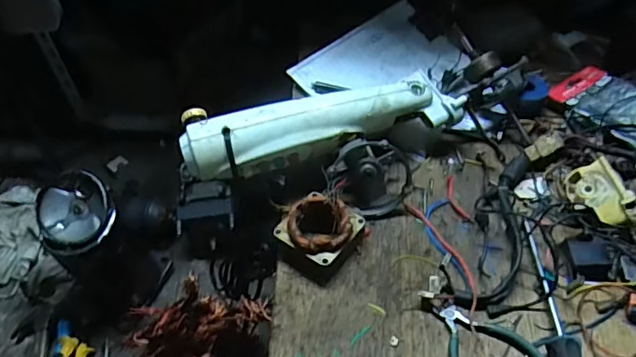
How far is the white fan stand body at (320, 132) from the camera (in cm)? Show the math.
Edges: (185, 166), (465, 95)
Physical size: about 33.6 cm
Apparent size = sqrt((465 - 185)^2 + (166 - 95)^2) = 289 px
Focal length: about 540 px
Depth = focal length * physical size / apparent size = 540 * 33.6 / 289 = 62.8 cm
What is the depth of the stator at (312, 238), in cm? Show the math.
Edges: (341, 200), (292, 267)
Physical size: about 9.0 cm
Apparent size = sqrt((341 - 292)^2 + (267 - 200)^2) = 83 px
Depth = focal length * physical size / apparent size = 540 * 9.0 / 83 = 58.6 cm
